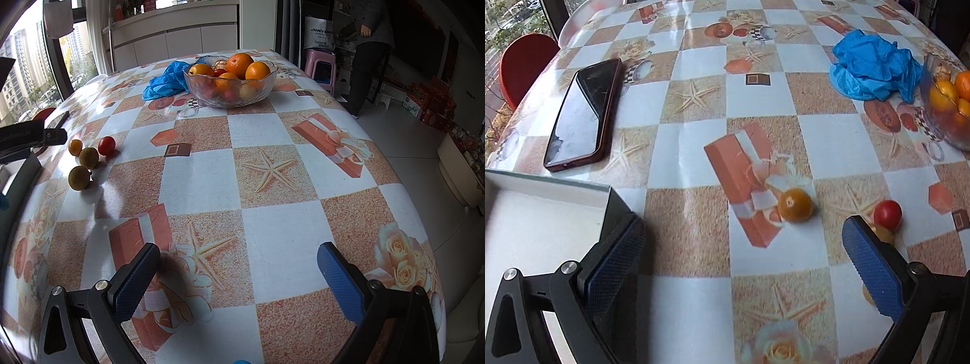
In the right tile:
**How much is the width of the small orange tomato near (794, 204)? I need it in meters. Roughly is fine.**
0.02

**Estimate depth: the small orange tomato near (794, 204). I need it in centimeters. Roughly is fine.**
15

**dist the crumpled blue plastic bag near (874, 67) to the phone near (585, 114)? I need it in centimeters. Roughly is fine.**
31

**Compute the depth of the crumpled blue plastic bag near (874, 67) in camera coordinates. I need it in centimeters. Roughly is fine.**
22

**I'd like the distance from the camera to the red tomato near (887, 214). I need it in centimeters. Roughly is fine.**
14

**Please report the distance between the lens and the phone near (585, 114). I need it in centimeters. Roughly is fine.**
21

